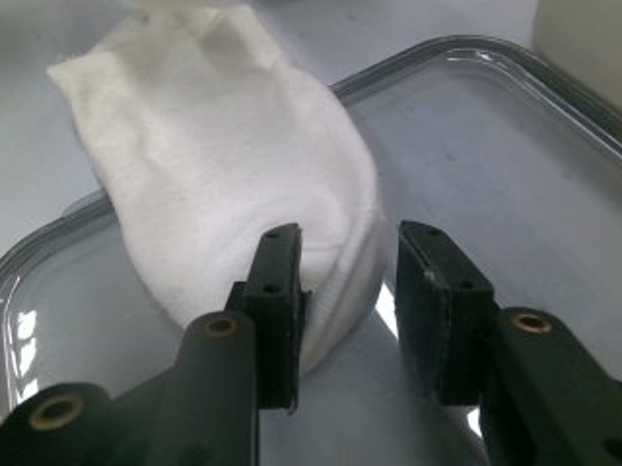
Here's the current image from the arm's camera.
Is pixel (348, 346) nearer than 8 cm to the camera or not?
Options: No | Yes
No
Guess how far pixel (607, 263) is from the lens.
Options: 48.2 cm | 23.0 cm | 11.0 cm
11.0 cm
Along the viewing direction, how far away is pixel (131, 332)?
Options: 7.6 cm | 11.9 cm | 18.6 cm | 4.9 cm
11.9 cm
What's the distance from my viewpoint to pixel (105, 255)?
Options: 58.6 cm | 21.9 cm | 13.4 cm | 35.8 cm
13.4 cm
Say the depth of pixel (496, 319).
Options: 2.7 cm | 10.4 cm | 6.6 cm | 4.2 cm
6.6 cm
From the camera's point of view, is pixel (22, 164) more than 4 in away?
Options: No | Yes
Yes
